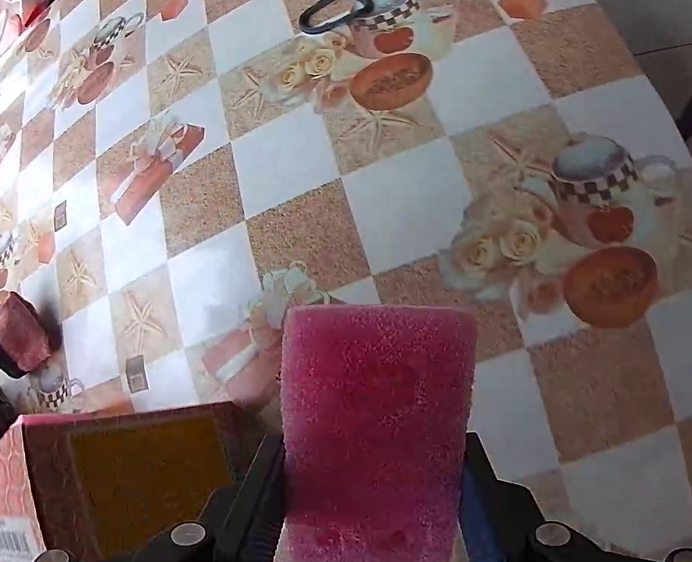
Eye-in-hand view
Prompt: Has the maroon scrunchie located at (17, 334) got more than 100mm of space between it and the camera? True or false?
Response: true

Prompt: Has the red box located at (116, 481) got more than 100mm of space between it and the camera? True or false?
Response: true

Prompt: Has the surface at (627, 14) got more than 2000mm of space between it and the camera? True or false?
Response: false

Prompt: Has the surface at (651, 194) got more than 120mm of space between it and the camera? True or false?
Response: true

